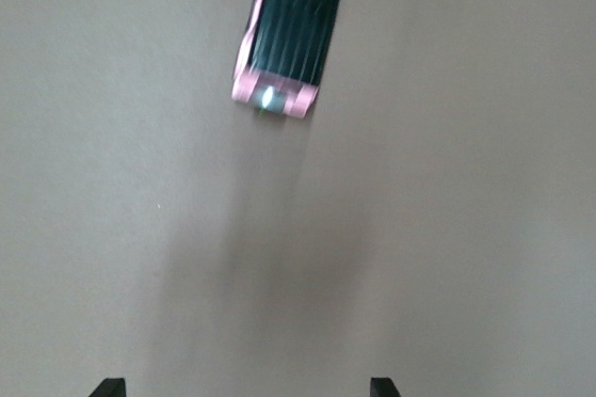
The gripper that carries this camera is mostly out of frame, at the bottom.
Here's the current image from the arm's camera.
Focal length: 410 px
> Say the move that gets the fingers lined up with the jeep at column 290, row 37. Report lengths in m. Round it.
Right 0.02 m, up 0.17 m
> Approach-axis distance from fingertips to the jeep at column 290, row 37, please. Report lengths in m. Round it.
About 0.12 m
